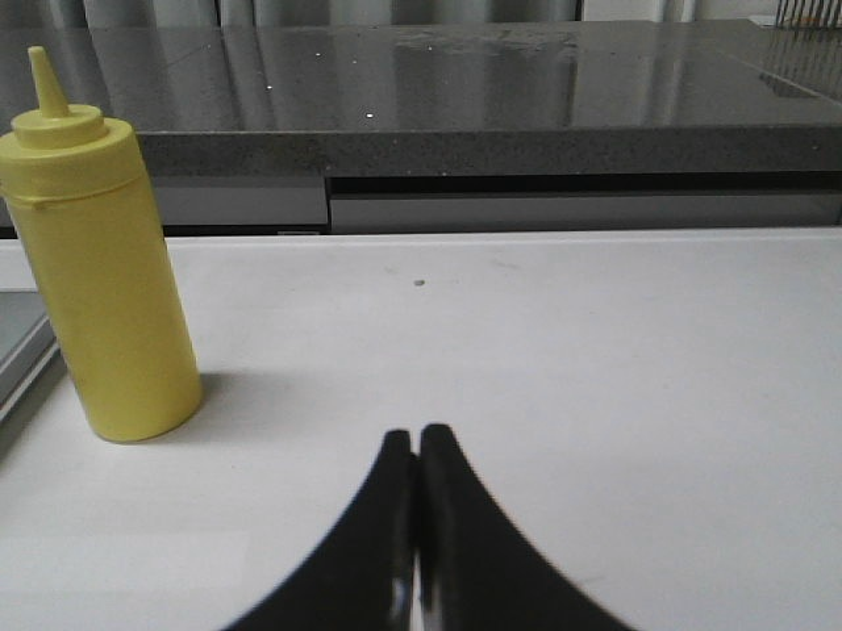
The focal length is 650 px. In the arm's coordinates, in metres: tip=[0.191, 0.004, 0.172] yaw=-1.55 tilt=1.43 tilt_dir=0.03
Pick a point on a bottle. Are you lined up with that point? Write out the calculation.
Bottle: pixel (74, 180)
Where the gripper would land if it went straight down: below the picture
Gap right in the picture ≈ -0.150 m
Gap up in the picture ≈ 0.180 m
Picture right, in the arm's axes = (cos(yaw), sin(yaw)) = (cos(-1.55), sin(-1.55)) = (0.021, -1.000)
Picture up, in the arm's axes = (-sin(yaw), cos(yaw)) = (1.000, 0.021)
Move = gap right · picture right + gap up · picture up = -0.150 · (0.021, -1.000) + 0.180 · (1.000, 0.021) = (0.177, 0.154) m
New position = tip + move = (0.191, 0.004) + (0.177, 0.154) = (0.368, 0.158) m
Length of the move = √(0.177² + 0.154²) = 0.235 m
Lined up (within 0.02 m)? 0.235 ≥ 0.02, so no
